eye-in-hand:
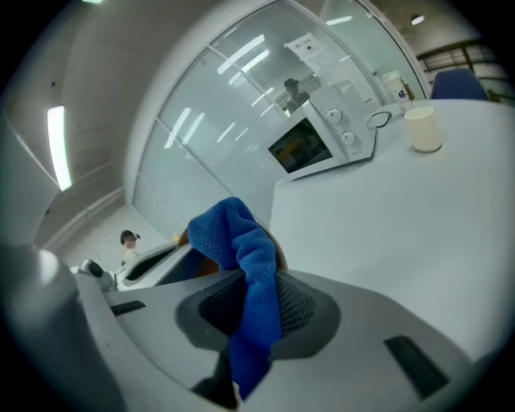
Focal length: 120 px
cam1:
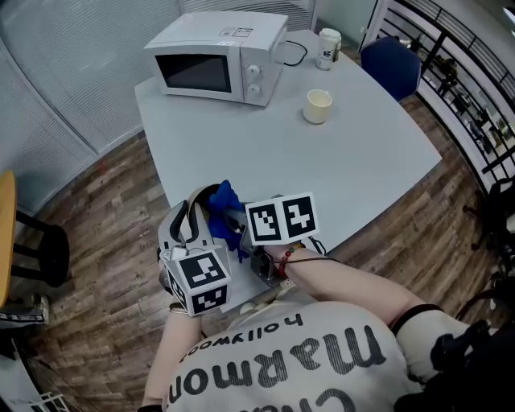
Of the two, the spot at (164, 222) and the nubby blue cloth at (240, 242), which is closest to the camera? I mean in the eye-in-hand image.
the nubby blue cloth at (240, 242)

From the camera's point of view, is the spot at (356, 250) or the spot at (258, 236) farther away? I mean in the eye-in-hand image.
the spot at (356, 250)

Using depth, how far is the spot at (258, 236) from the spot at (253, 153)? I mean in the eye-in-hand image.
about 131.4 cm

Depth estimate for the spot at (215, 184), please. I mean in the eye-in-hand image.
about 150.5 cm

